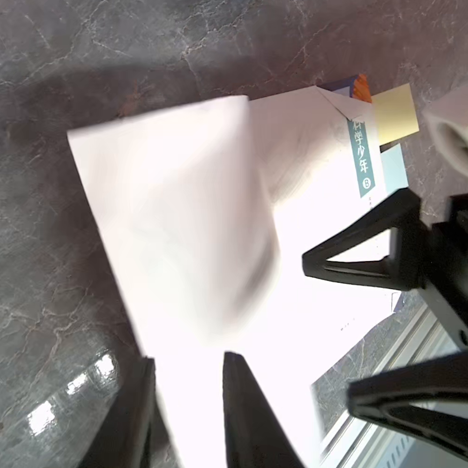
> Left of the end effector or right of it, where's the yellow sticky note near 393,104? Tell me briefly.
Going by the photo, right.
> What's the approach-axis offset to the yellow sticky note near 393,104 from the fingertips in cm? Tell me briefly.
Approximately 29.2 centimetres.
